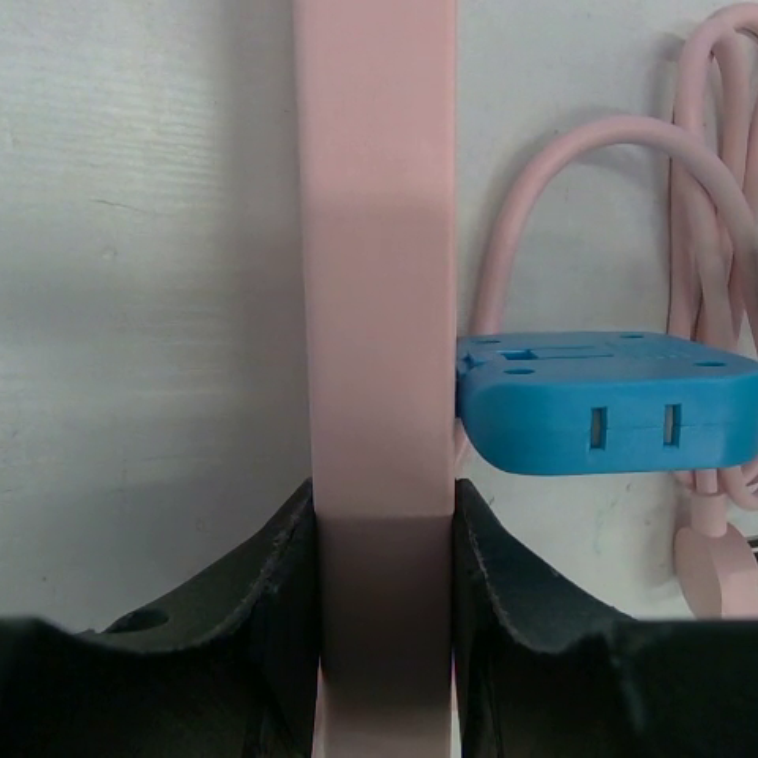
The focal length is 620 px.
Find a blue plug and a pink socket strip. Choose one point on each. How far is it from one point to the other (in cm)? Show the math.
Blue plug: pixel (551, 403), depth ~ 10.2 cm
Pink socket strip: pixel (376, 59), depth ~ 10.0 cm
Difference across the image ~ 6.3 cm
Depth difference = 10.2 - 10.0 = 0.2 cm
Straight-line distance = sqrt(difference across the image**2 + depth difference**2) = sqrt(6.3**2 + 0.2**2) = 6.3 cm
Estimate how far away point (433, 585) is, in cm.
11.5
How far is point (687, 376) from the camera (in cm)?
10.4
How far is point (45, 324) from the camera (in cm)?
12.2
